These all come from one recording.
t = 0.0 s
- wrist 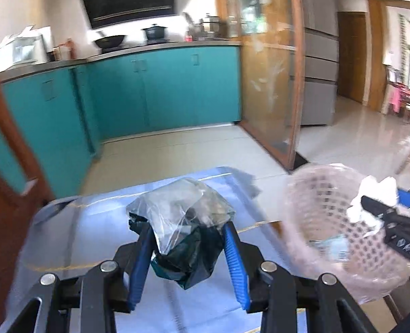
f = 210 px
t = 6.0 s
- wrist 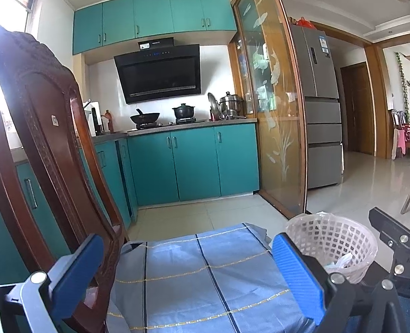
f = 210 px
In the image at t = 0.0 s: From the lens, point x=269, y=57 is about 121.9 centimeters away.
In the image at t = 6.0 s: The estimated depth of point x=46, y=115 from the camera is 30.0 centimeters.
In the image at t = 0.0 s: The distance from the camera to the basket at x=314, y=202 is 40.0 centimeters.
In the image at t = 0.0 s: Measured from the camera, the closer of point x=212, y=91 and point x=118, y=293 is point x=118, y=293.
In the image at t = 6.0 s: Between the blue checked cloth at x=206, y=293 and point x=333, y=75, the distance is 248.7 centimeters.
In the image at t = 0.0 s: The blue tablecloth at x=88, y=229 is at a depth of 32.0 centimeters.
